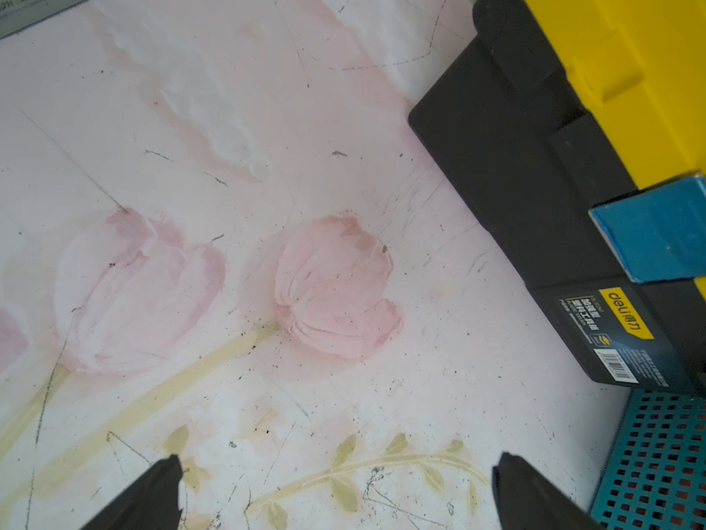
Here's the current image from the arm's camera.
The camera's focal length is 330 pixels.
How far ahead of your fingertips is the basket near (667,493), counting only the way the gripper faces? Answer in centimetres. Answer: 11.9 centimetres
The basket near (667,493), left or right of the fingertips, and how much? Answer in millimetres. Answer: right 283 millimetres
